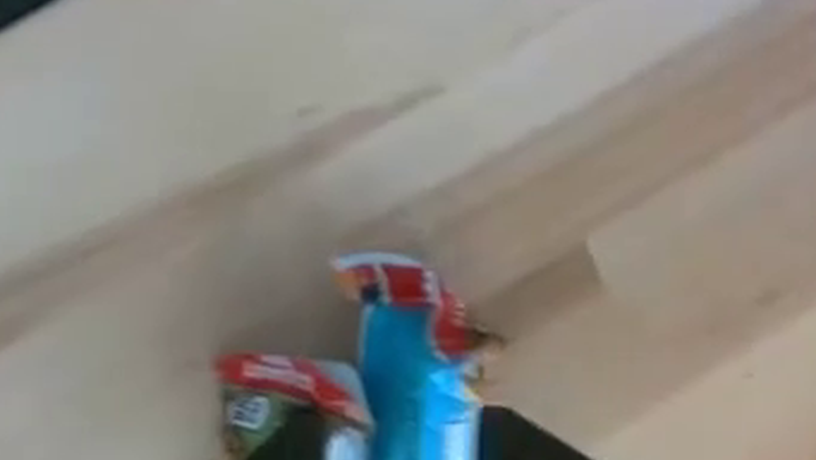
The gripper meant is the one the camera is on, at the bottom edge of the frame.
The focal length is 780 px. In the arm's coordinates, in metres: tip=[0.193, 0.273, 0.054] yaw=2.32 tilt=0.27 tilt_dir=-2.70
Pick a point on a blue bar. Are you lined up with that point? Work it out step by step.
Blue bar: at (415, 454)
Spot straight below the gripper: (384, 394)
Offset right in the picture ≈ 0.005 m
Offset up in the picture ≈ -0.012 m
Picture right, in the arm's axes = (cos(yaw), sin(yaw)) = (cos(2.32), sin(2.32)) = (-0.681, 0.732)
Picture up, in the arm's axes = (-sin(yaw), cos(yaw)) = (-0.732, -0.681)
Move = offset right * picture right + offset up * picture up = 0.005 * (-0.681, 0.732) + (-0.012) * (-0.732, -0.681) = (0.005, 0.012) m
Target = tip + move = (0.193, 0.273) + (0.005, 0.012) = (0.198, 0.285) m
Distance to move = sqrt(0.005^2 + 0.012^2) = 0.013 m
Lined up (within 0.02 m)? 0.013 < 0.02, so yes
